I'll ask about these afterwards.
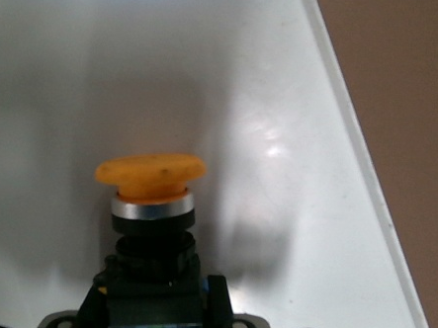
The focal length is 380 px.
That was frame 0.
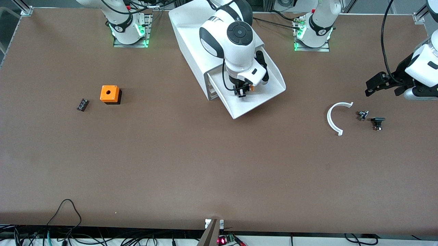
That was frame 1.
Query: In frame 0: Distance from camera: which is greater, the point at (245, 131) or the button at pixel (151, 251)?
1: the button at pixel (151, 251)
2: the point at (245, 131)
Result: 2: the point at (245, 131)
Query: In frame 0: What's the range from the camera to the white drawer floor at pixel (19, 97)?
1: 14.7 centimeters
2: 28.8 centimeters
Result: 1: 14.7 centimeters
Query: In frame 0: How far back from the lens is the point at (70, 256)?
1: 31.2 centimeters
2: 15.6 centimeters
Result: 2: 15.6 centimeters
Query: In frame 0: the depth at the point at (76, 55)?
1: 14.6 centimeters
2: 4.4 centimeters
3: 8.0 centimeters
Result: 1: 14.6 centimeters
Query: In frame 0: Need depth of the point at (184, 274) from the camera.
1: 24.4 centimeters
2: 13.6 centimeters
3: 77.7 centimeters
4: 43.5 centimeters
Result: 2: 13.6 centimeters
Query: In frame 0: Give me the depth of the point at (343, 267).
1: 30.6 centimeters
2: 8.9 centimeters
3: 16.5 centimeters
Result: 3: 16.5 centimeters
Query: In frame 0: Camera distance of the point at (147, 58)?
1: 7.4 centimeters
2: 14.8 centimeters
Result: 2: 14.8 centimeters
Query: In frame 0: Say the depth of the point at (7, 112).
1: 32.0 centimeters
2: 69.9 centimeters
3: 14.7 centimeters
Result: 3: 14.7 centimeters
